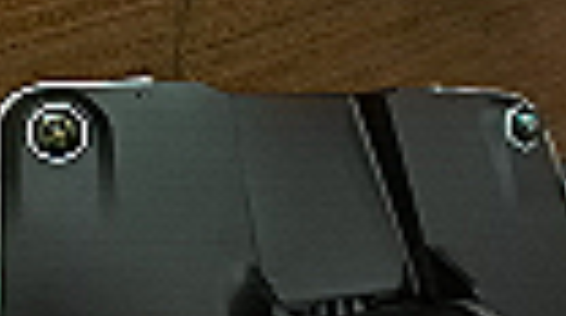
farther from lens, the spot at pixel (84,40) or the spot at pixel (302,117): spot at pixel (84,40)
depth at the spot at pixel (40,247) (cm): 39
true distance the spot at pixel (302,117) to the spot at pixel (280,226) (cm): 14
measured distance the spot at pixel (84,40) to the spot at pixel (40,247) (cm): 43
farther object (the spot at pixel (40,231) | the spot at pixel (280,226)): spot at pixel (280,226)
